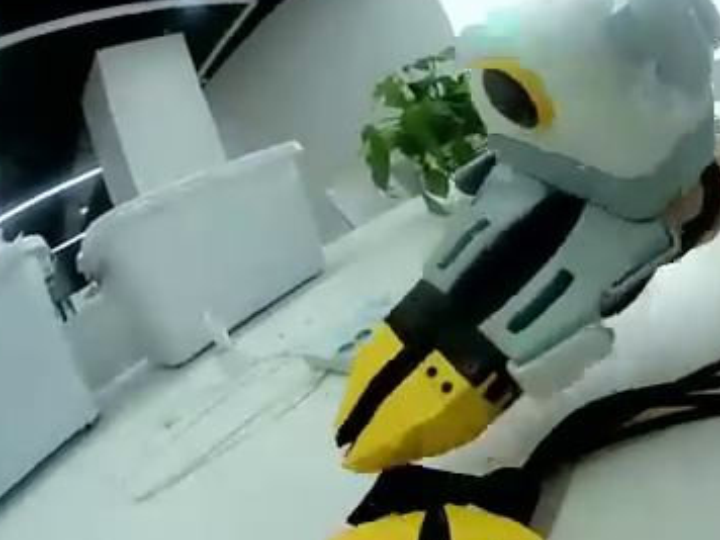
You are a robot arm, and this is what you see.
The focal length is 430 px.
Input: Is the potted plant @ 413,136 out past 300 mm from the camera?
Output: yes
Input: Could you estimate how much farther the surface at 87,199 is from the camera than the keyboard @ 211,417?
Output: approximately 4196 mm
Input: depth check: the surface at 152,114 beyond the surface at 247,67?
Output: no
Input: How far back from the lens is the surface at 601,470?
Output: approximately 120 mm
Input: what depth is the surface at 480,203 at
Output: approximately 165 mm
